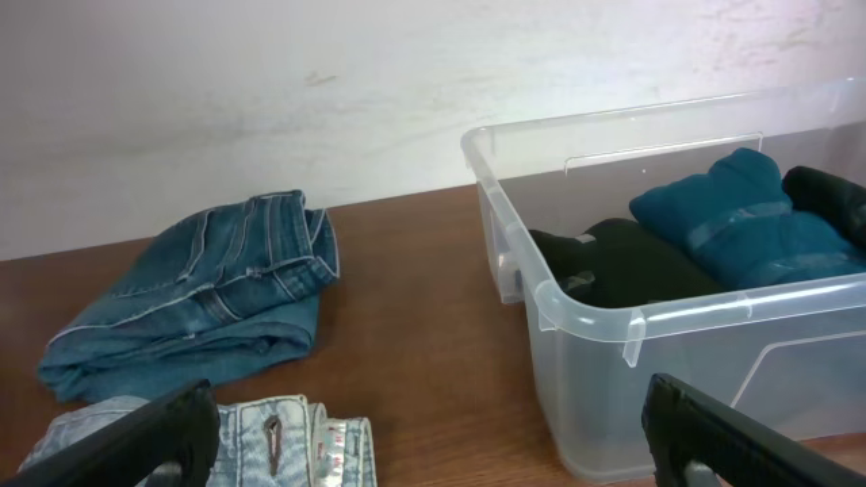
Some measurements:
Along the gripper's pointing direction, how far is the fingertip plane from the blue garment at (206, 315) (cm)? 21.6 cm
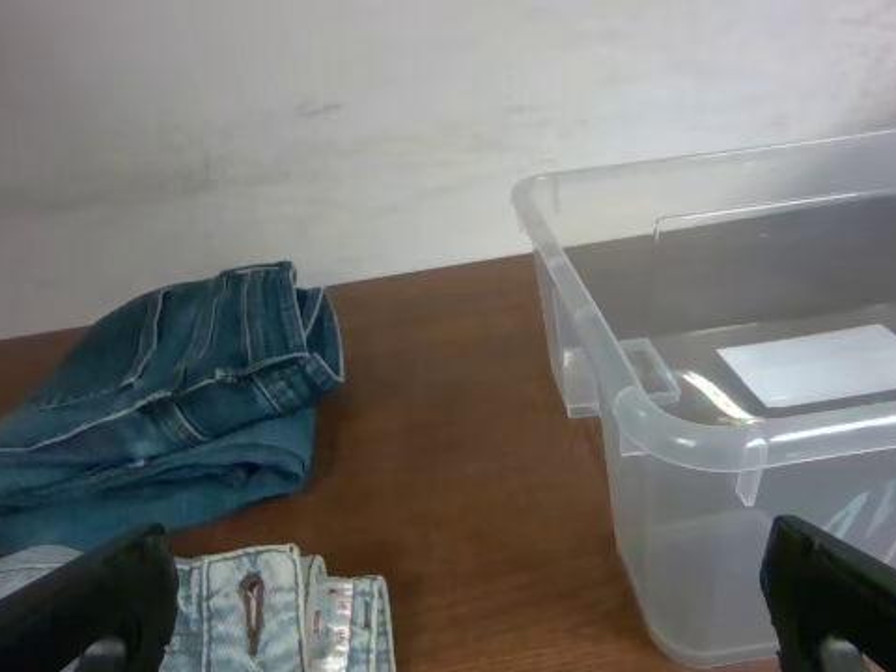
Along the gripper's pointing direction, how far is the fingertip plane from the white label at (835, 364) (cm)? 28.4 cm
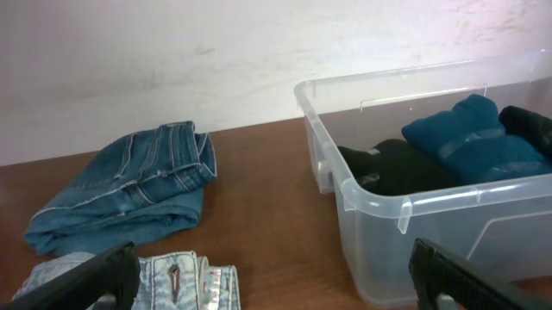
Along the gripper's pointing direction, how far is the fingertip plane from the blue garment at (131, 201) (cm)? 21.1 cm
